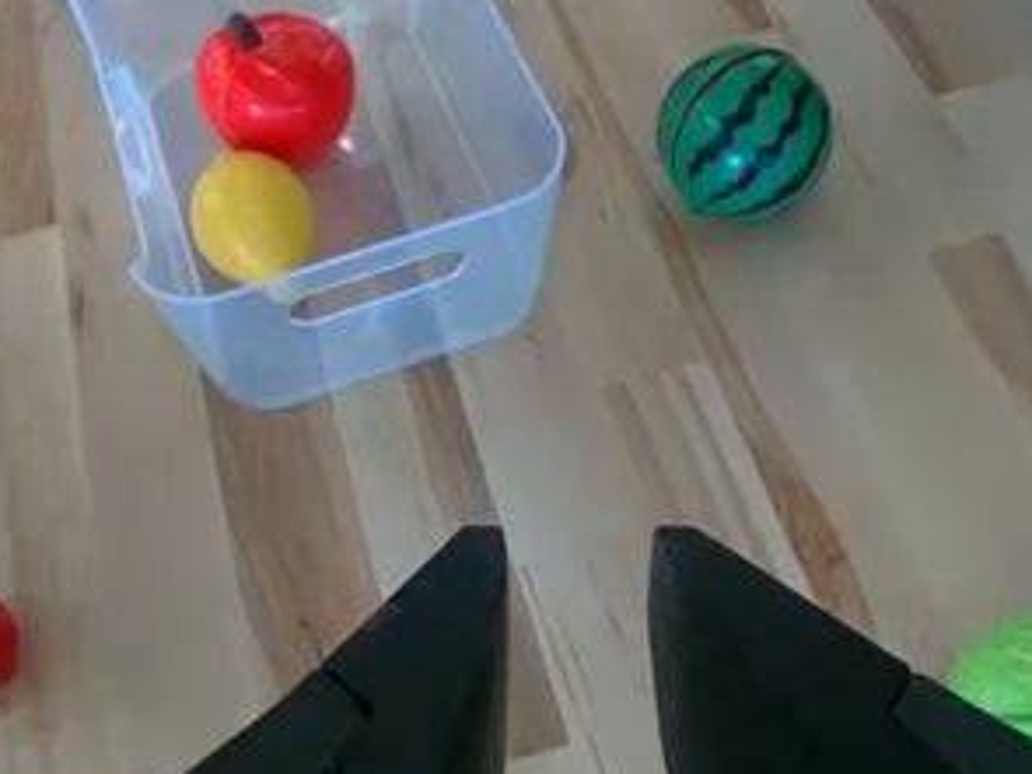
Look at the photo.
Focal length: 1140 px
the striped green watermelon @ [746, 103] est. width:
60 millimetres
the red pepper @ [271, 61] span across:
57 millimetres
